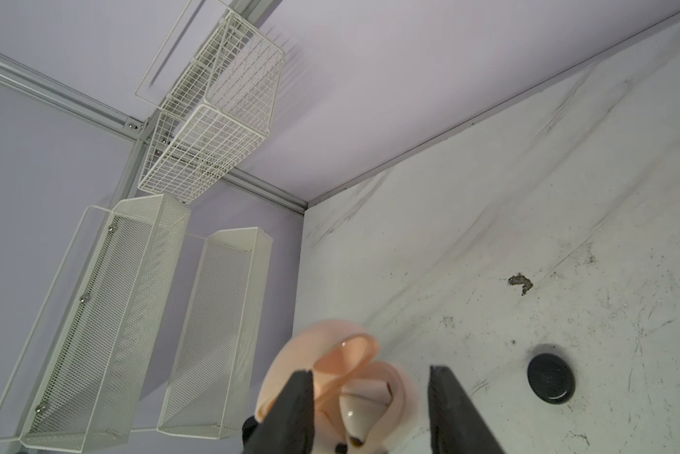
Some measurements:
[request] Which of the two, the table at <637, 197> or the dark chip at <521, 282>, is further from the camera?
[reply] the dark chip
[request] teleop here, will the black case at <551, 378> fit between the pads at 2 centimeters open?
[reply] no
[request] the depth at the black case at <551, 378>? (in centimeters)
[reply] 37.0 centimeters
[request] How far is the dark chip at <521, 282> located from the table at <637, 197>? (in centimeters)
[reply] 16.6 centimeters
